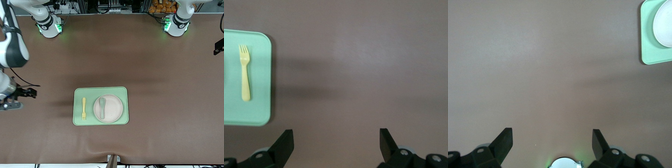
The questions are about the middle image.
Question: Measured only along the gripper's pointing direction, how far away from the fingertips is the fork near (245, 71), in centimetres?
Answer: That'd be 25.2 cm.

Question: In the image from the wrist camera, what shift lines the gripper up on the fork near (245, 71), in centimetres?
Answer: Correction is 26.9 cm to the left and 4.8 cm up.

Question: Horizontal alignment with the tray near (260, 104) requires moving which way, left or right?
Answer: Left, I think.

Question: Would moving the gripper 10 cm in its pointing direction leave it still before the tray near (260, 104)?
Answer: yes

